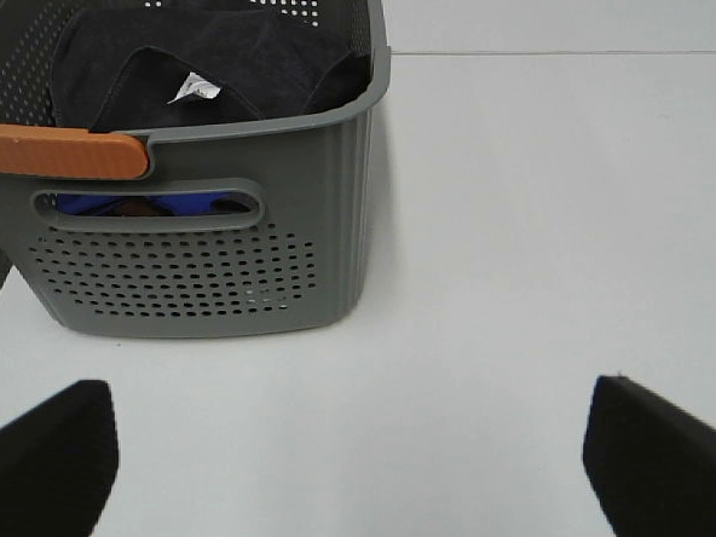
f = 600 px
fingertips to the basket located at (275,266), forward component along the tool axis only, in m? 0.236 m
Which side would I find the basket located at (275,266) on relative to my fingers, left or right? left
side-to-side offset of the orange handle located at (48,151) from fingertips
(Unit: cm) 13.1 cm to the left
